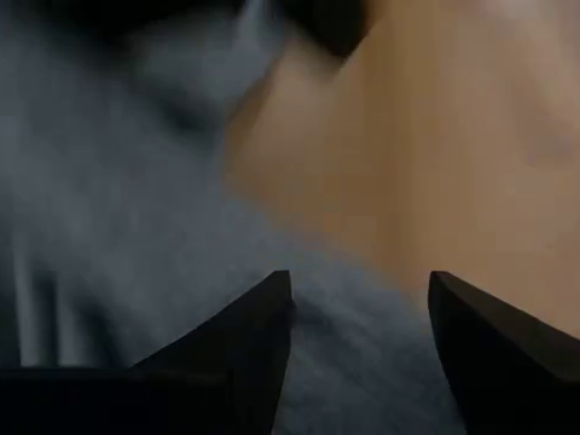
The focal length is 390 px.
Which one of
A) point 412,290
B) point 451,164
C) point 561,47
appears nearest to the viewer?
point 412,290

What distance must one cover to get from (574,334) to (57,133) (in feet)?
0.754

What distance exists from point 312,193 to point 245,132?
1.82 inches

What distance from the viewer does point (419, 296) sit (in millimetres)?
142

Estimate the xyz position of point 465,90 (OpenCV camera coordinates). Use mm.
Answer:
(94, -68, 202)

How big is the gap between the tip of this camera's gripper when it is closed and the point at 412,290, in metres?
0.044

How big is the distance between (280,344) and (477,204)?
11.6 cm

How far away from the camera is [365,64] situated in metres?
0.211

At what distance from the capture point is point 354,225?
6.22 inches

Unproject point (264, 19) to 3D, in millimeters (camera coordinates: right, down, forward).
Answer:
(-14, -111, 221)

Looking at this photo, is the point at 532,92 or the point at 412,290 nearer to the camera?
the point at 412,290

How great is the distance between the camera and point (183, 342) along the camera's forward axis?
67 mm

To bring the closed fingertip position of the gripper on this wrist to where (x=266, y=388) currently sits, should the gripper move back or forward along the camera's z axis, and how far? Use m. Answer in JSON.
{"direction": "back", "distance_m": 0.030}

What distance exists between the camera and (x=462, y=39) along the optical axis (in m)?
0.226

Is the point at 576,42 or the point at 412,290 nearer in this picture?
the point at 412,290

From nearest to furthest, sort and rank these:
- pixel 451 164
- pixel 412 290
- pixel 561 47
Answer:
1. pixel 412 290
2. pixel 451 164
3. pixel 561 47

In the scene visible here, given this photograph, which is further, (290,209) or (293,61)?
(293,61)

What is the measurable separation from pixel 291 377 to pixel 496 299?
7.2 centimetres

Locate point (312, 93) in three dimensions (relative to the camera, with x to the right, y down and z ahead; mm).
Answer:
(12, -63, 198)

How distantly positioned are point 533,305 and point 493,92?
12.0cm

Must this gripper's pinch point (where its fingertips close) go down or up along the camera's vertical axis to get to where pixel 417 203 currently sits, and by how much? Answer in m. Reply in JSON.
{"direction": "up", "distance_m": 0.025}

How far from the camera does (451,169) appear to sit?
17.3 centimetres

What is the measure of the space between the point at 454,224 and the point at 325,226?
0.054m

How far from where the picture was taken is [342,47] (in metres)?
0.217

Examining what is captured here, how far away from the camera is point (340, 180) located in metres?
0.170

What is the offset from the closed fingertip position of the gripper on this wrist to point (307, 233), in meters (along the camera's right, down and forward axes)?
(-0.013, -0.013, 0.049)

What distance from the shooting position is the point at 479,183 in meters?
0.169
